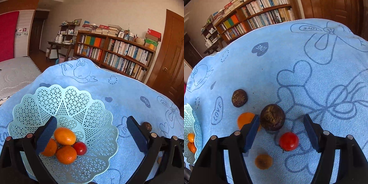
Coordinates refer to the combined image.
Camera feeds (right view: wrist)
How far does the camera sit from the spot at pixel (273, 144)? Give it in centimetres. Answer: 12.1cm
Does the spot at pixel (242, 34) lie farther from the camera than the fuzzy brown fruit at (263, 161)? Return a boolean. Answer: True
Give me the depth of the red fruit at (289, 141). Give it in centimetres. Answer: 9.9cm
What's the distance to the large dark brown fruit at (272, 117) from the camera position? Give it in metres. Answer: 0.121m
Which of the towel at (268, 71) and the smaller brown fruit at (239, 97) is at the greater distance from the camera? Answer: The towel
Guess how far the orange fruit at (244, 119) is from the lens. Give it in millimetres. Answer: 127mm
